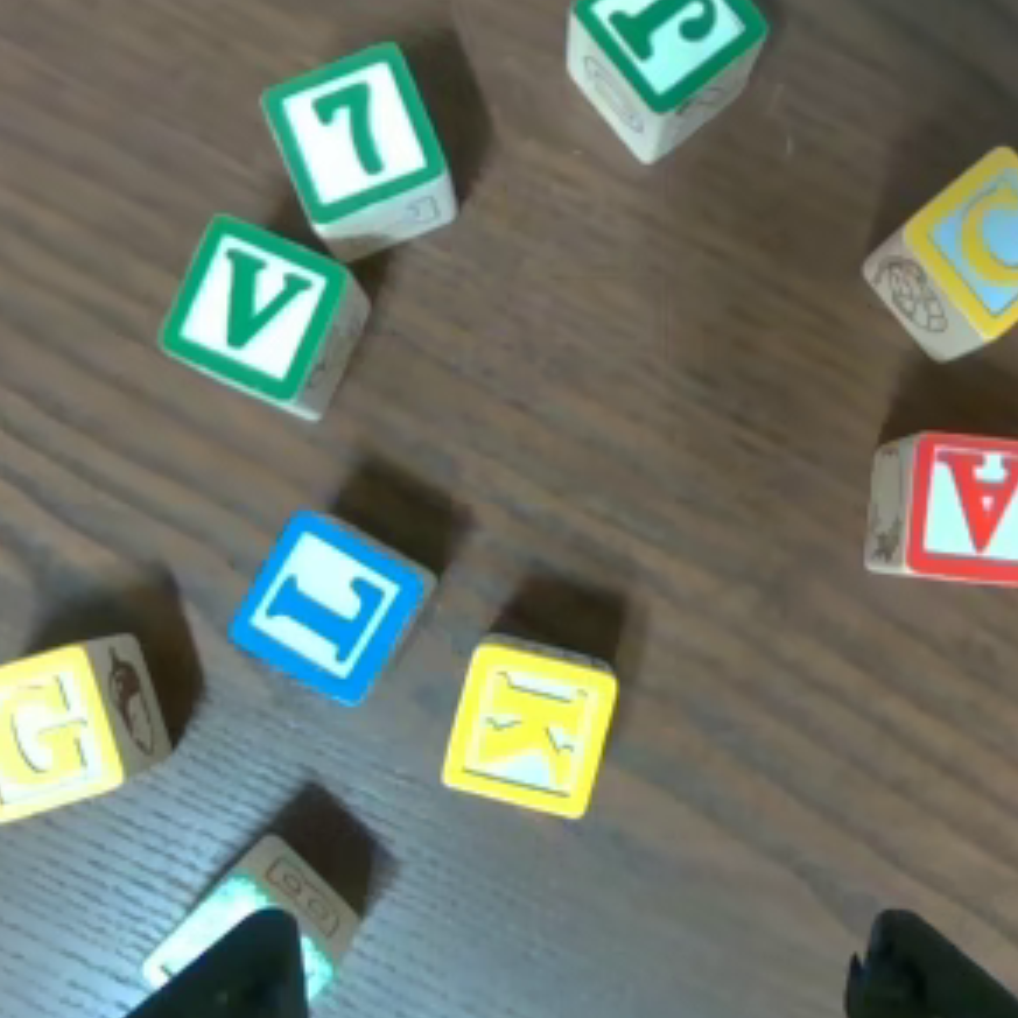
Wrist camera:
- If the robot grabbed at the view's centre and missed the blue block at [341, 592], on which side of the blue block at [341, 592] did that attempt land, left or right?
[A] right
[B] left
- A
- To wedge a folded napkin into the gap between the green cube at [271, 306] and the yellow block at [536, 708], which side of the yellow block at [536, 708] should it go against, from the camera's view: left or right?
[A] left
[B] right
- A
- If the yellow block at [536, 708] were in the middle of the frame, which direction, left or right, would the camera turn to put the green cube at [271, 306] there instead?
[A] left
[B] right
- A
